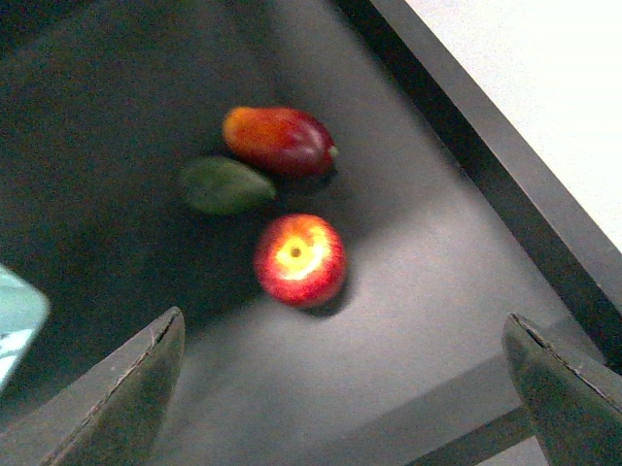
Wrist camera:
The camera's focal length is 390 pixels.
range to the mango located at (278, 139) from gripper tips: 28 cm
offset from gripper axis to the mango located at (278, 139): left: 4 cm / down: 3 cm
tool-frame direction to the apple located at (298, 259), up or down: down
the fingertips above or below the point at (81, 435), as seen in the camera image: above
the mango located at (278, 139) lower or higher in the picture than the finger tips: higher
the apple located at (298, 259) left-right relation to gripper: left
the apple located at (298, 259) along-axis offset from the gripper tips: 18 cm
